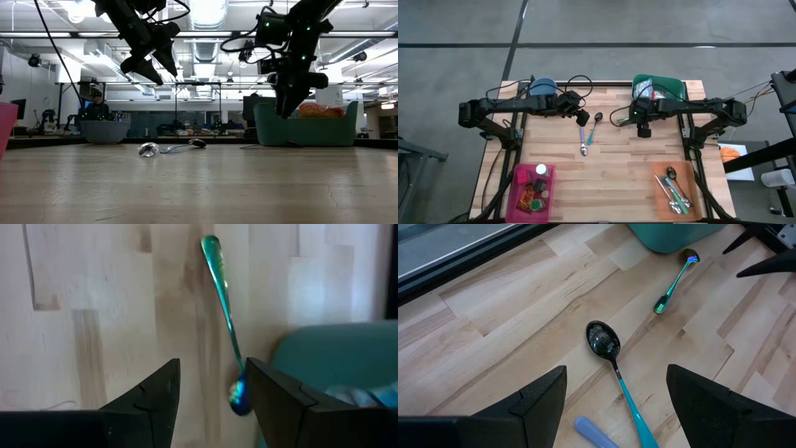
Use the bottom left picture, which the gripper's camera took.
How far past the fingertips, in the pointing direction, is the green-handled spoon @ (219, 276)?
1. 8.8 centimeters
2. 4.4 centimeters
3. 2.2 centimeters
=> 1
